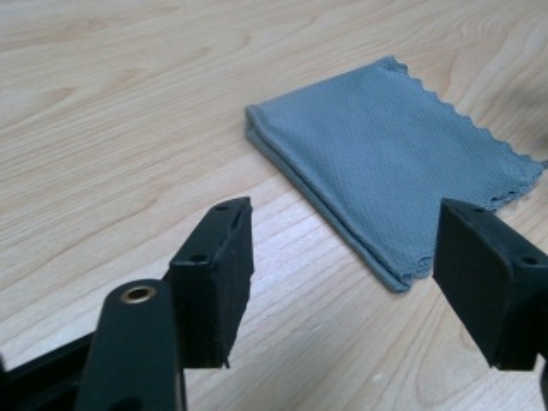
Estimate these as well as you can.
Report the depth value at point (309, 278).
149 mm

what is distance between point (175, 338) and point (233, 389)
75 mm

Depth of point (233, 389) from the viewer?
123 mm

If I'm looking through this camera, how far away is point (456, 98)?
234 mm

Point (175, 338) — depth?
58 mm

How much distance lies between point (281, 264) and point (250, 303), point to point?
21 mm

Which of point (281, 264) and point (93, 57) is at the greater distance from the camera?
point (93, 57)

